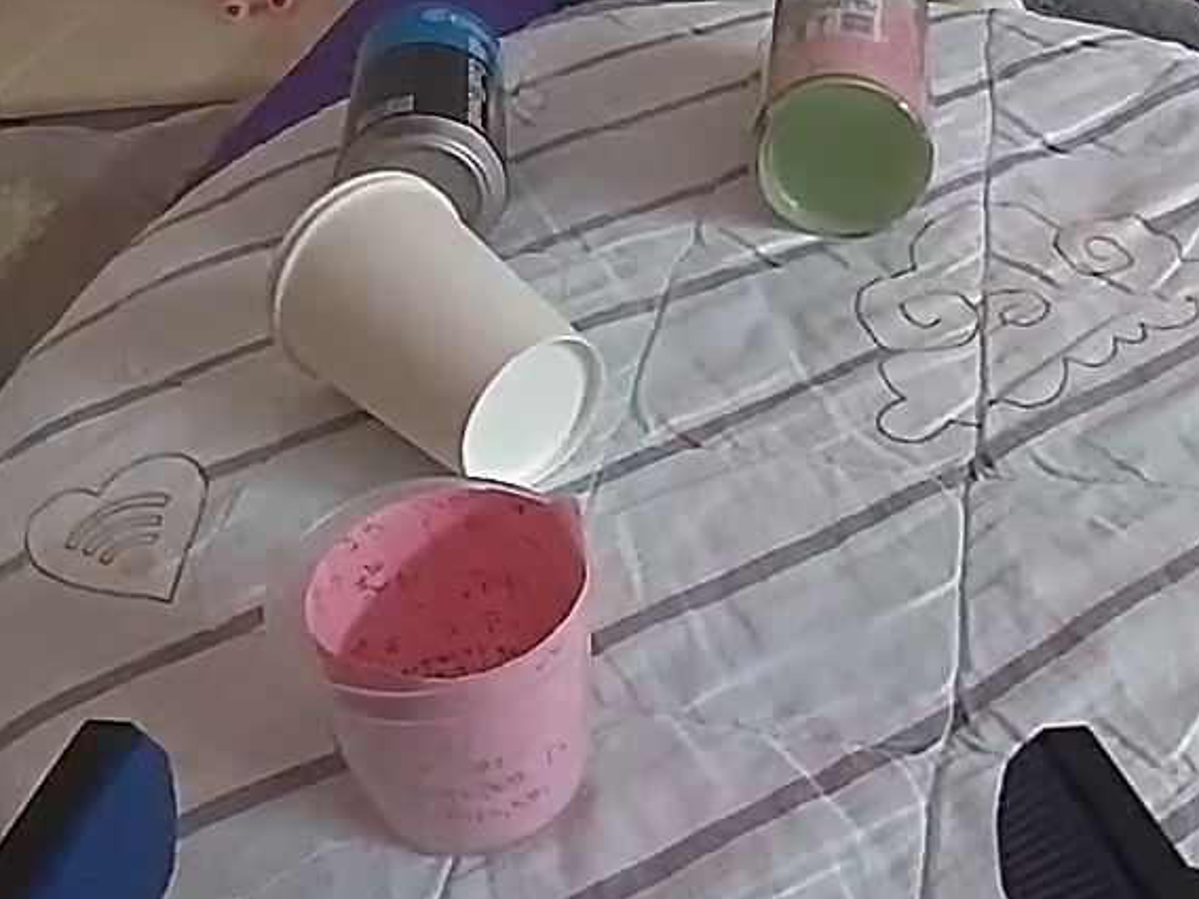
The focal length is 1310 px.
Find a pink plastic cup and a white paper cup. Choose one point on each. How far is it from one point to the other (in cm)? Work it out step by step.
Pink plastic cup: at (446, 604), depth ≈ 27.6 cm
White paper cup: at (397, 309), depth ≈ 37.1 cm
Offset in the image plane ≈ 7.4 cm
Depth offset = 37.1 − 27.6 = 9.5 cm
Distance = √(offset in the image plane² + depth offset²) = √(7.4² + 9.5²) = 12.0 cm
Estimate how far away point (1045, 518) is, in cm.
33.9
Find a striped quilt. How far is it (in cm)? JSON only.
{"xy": [1172, 442], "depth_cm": 35.2}
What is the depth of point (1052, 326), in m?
0.402
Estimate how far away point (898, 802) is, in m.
0.279
